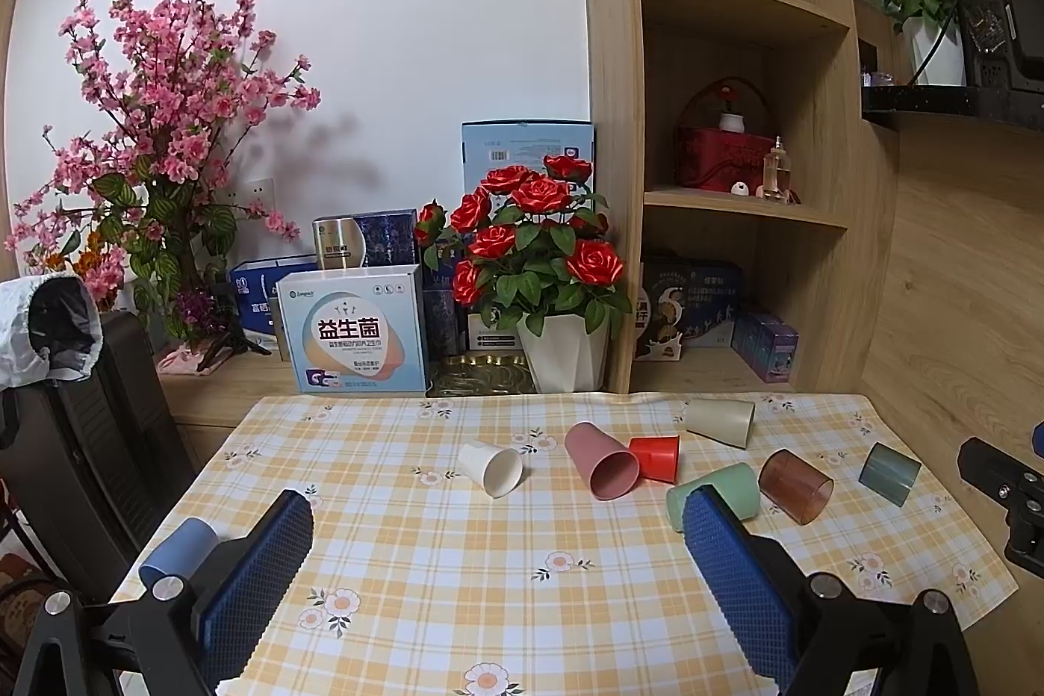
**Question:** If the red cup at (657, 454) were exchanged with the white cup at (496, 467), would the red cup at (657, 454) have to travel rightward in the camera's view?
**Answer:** no

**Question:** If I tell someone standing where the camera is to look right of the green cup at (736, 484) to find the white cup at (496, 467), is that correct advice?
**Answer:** no

